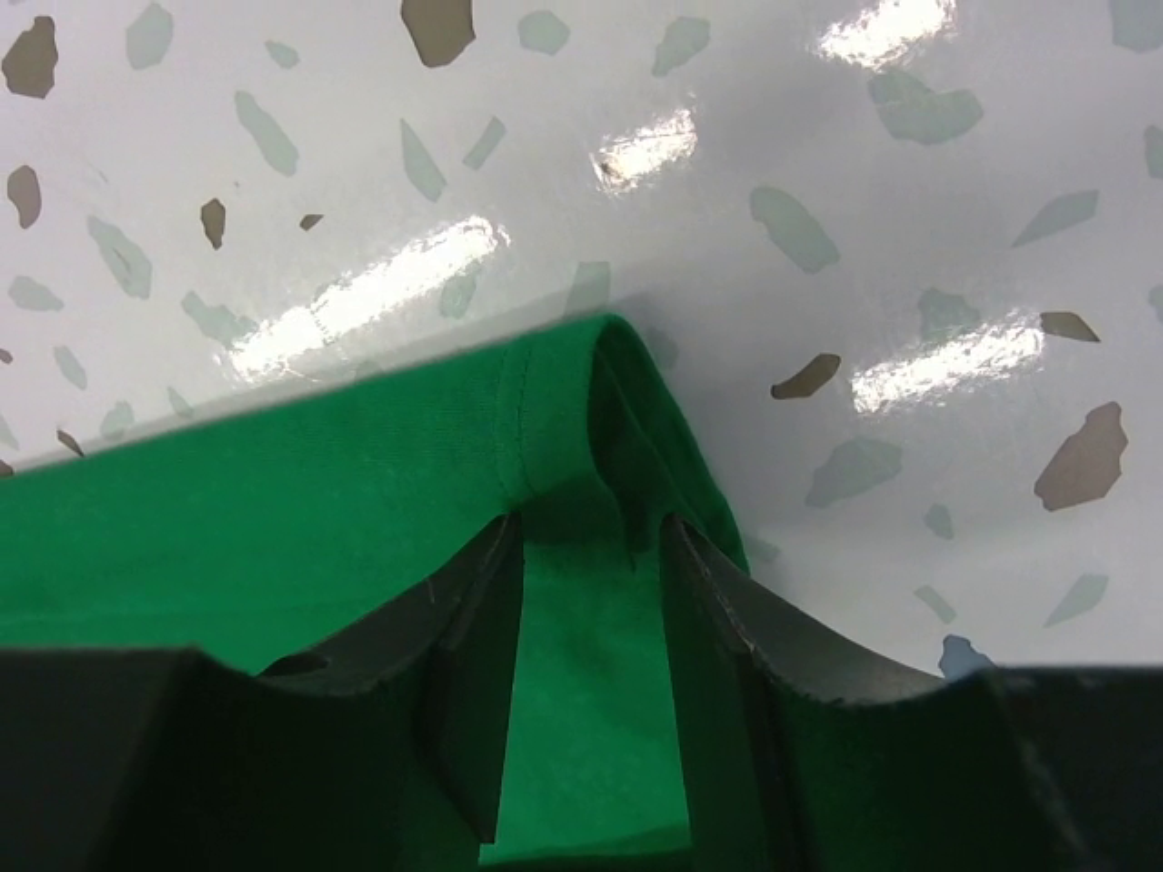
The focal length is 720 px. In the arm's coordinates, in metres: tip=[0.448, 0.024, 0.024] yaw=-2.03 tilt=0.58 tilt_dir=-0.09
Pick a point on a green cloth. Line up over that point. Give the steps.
Green cloth: pixel (240, 536)
Spot straight below the gripper: (593, 526)
Offset right in the image ≈ -0.090 m
Offset up in the image ≈ -0.013 m
Image right, in the arm's axes = (cos(yaw), sin(yaw)) = (cos(-2.03), sin(-2.03)) = (-0.443, -0.896)
Image up, in the arm's axes = (-sin(yaw), cos(yaw)) = (0.896, -0.443)
Move = offset right × image right + offset up × image up = -0.090 × (-0.443, -0.896) + (-0.013) × (0.896, -0.443) = (0.028, 0.086) m
Target = tip + move = (0.448, 0.024) + (0.028, 0.086) = (0.476, 0.110) m
Length of the move = √(0.028² + 0.086²) = 0.090 m
Lined up already (within 0.02 m)? 0.090 ≥ 0.02, so no
